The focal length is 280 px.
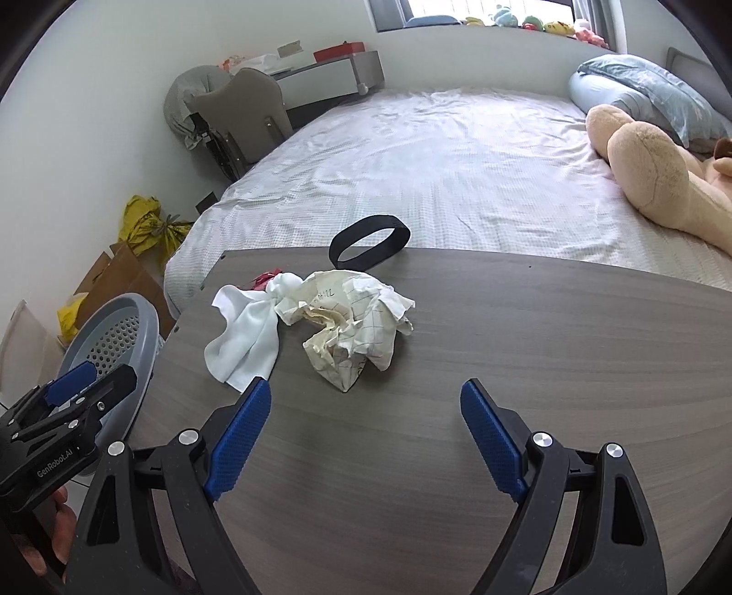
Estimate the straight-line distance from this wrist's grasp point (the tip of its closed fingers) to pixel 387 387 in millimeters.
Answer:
42

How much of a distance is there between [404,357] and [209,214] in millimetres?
691

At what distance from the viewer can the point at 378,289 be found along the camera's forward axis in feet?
0.552

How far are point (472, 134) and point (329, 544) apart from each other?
827 millimetres

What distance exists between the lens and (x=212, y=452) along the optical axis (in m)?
0.066

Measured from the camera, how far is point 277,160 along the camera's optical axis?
2.487ft

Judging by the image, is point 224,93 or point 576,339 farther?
point 224,93

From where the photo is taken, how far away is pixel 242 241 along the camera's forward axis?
49.3cm

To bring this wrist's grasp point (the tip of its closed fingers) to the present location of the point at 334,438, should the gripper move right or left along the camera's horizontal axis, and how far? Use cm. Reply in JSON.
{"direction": "left", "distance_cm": 2.0}

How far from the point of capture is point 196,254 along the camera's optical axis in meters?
0.513

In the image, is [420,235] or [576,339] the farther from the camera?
[420,235]

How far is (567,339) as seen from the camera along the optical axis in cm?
15.2

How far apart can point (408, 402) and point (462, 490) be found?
6.2cm

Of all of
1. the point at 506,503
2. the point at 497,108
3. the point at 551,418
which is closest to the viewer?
the point at 506,503

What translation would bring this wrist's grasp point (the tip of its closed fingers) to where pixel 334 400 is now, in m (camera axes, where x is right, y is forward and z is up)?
(-0.021, 0.040, -0.023)

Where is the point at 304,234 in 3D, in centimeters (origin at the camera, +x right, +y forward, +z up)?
(-10.4, 45.4, 12.1)

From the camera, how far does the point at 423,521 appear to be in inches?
4.42

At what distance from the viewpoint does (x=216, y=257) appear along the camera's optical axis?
49.0 centimetres

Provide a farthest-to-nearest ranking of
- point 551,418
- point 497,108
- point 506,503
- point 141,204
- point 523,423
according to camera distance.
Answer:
point 141,204, point 497,108, point 551,418, point 506,503, point 523,423

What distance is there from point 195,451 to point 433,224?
40.3 centimetres

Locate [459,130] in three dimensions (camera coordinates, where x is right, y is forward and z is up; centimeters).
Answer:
(26.0, 64.1, 49.1)

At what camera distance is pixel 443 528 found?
10.7cm

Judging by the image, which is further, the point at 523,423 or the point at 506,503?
the point at 506,503

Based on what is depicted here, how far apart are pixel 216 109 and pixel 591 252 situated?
143.0cm

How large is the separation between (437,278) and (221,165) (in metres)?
1.573

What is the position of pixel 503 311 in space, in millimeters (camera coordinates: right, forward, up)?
(95, 179, -4)

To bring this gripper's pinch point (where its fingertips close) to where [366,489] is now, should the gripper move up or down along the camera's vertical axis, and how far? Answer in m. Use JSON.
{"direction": "down", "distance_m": 0.063}
